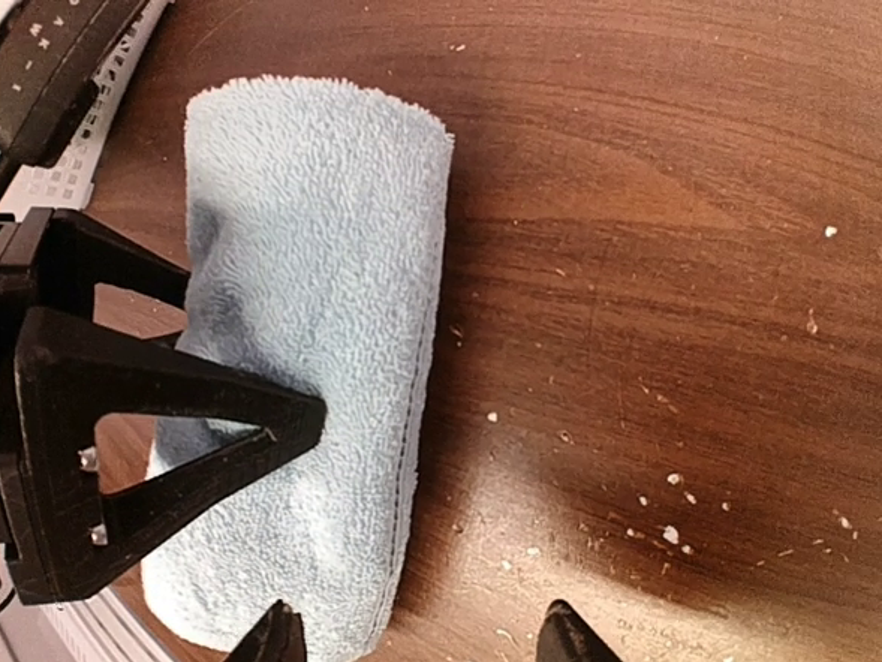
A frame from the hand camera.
the towel seen at <318, 178> up/down offset (gripper frame) ... 8cm up.
TCP advance needed to reach the towel seen at <318, 178> ... 6cm.
lateral correction for the towel seen at <318, 178> ... Left.
